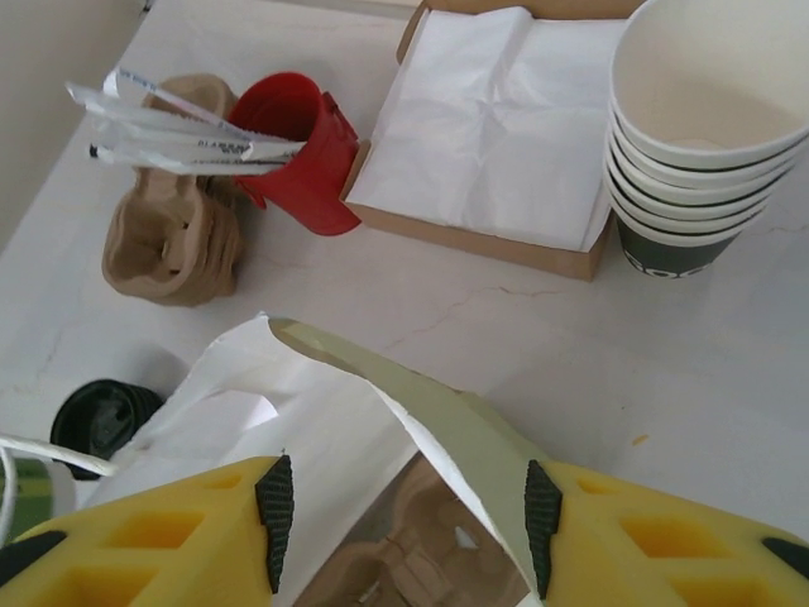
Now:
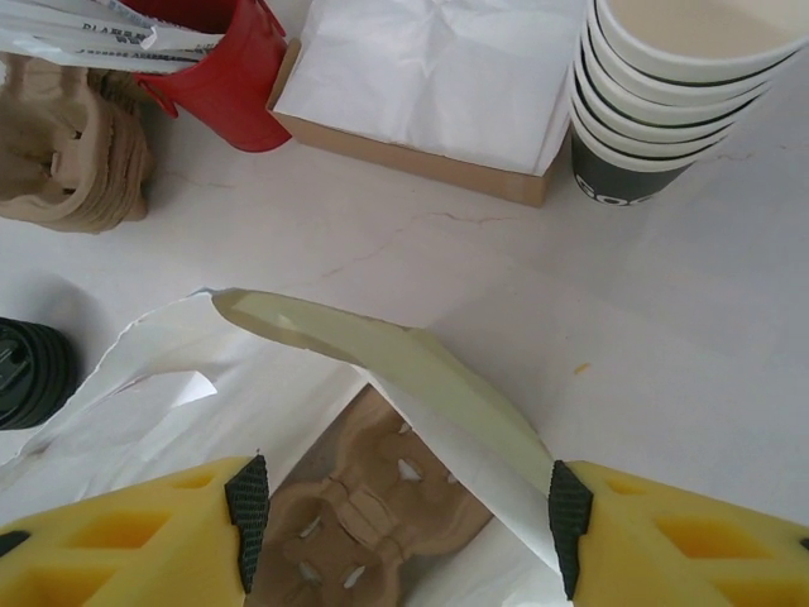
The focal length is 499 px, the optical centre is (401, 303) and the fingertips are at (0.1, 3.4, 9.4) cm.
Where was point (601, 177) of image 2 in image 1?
[646, 252]
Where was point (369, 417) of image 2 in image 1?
[424, 480]
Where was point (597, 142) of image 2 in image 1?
[635, 222]
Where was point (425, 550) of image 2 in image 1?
out of view
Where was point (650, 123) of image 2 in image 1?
[680, 204]
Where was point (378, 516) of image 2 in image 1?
[432, 580]
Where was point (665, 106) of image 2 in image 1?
[691, 190]
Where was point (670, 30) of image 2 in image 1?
[684, 128]
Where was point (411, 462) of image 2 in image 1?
[467, 530]
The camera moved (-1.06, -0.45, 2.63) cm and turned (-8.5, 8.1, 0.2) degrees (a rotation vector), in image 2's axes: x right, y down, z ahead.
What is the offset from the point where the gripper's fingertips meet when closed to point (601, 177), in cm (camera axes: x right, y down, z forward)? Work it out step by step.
In image 1: (646, 252)
Lens distortion: small
Without the rotation = (646, 252) rotated by (8.5, -8.1, -0.2) degrees = (568, 180)
Disparity in x = 568 − 601 = -33 px
Pixels from centre = 568 − 401 = 167 px
Depth = (focal length × move right − pixels from centre × move ahead) ÷ disparity = (499 × (-1.06) − 167 × 2.63) ÷ (-33) = (-528.94 − 439.21) ÷ (-33) = -968.15 ÷ (-33) = 29.3 cm
Right of the camera = (x − centre x) × depth ÷ focal length = (601 − 401) × 29.3 ÷ 499 = 11.7 cm
Down from the camera = (y − centre y) × depth ÷ focal length = (177 − 303) × 29.3 ÷ 499 = -7.4 cm
Offset = (right, down, depth) − fingertips = (11.7, -7.4, 29.3) − (0.1, 3.4, 9.4) = (11.6, -10.8, 19.9) cm
Would the fingertips close on that exact spot? no
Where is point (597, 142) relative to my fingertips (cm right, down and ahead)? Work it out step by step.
In image 1: (635, 222)
Lens distortion: small
Without the rotation = (635, 222) rotated by (8.5, -8.1, -0.2) degrees = (560, 149)
Disparity in x = 560 − 597 = -37 px
Pixels from centre = 560 − 401 = 159 px
Depth = (focal length × move right − pixels from centre × move ahead) ÷ disparity = (499 × (-1.06) − 159 × 2.63) ÷ (-37) = (-528.94 − 418.17) ÷ (-37) = -947.11 ÷ (-37) = 25.6 cm
Right of the camera = (x − centre x) × depth ÷ focal length = (597 − 401) × 25.6 ÷ 499 = 10.1 cm
Down from the camera = (y − centre y) × depth ÷ focal length = (142 − 303) × 25.6 ÷ 499 = -8.3 cm
Offset = (right, down, depth) − fingertips = (10.1, -8.3, 25.6) − (0.1, 3.4, 9.4) = (10.0, -11.7, 16.2) cm
Would the fingertips close on that exact spot? no
